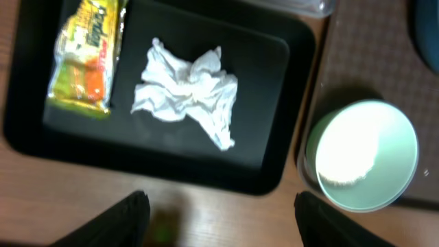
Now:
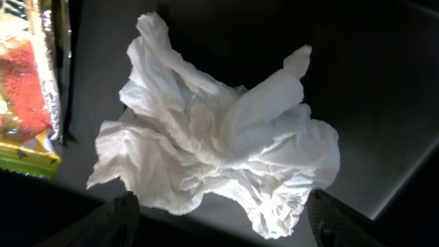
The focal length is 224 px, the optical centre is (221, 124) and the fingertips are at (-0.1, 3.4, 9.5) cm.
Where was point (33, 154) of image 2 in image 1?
[95, 109]
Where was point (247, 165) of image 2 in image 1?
[204, 99]
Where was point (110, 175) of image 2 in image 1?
[142, 103]
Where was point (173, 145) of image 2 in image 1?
[170, 93]
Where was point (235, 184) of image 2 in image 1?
[199, 108]
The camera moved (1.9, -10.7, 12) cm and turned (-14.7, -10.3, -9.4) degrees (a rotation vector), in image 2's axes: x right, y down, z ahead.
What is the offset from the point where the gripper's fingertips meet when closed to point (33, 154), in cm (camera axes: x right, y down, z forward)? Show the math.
In image 1: (95, 109)
Lens distortion: small
Without the rotation = (95, 109) rotated by (14.7, 10.3, 9.4) degrees = (146, 35)
Shift in y = 35 - 154 = -119 px
Pixels from centre = 35 - 124 = -89 px
Depth = (focal length * move down - pixels from centre * move ahead) / shift = (224 * (-10.7) - (-89) * 12) / (-119) = (-2396.8 - (-1068)) / (-119) = -1328.8 / (-119) = 11.2 cm
Right of the camera = (x - centre x) * depth / focal length = (33 - 221) * 11.2 / 224 = -9.4 cm
Down from the camera = (y - centre y) * depth / focal length = (154 - 124) * 11.2 / 224 = 1.5 cm
From the fingertips = (right, down, depth) - fingertips = (-9.4, 1.5, 11.2) - (-0.1, 3.4, 9.5) = (-9.3, -1.9, 1.7) cm
Is that point where the fingertips would close? no
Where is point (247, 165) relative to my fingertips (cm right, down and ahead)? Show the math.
In image 1: (204, 99)
Lens distortion: small
Without the rotation = (204, 99) rotated by (14.7, 10.3, 9.4) degrees = (254, 38)
Shift in y = 38 - 165 = -127 px
Pixels from centre = 38 - 124 = -86 px
Depth = (focal length * move down - pixels from centre * move ahead) / shift = (224 * (-10.7) - (-86) * 12) / (-127) = (-2396.8 - (-1032)) / (-127) = -1364.8 / (-127) = 10.7 cm
Right of the camera = (x - centre x) * depth / focal length = (247 - 221) * 10.7 / 224 = 1.2 cm
Down from the camera = (y - centre y) * depth / focal length = (165 - 124) * 10.7 / 224 = 2.0 cm
From the fingertips = (right, down, depth) - fingertips = (1.2, 2.0, 10.7) - (-0.1, 3.4, 9.5) = (1.3, -1.4, 1.2) cm
Is that point where the fingertips would close? no
